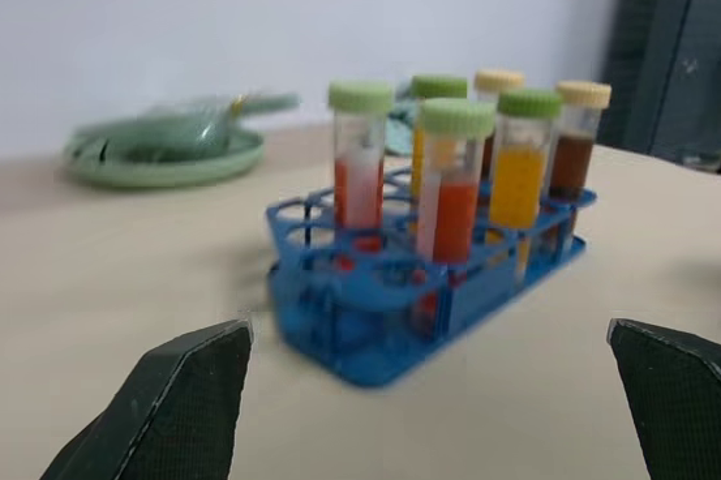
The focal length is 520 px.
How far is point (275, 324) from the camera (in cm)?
27.7
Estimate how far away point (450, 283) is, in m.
0.254
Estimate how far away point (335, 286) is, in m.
0.230
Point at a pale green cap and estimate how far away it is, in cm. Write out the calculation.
Pixel: (361, 98)
Edges: (329, 97), (393, 97)
Span in the image = 393 − 329 = 64 px
Actual span ≈ 3.3 cm
Distance = focal length × actual span / span in the image = 520 × 3.3 / 64 = 26.8 cm
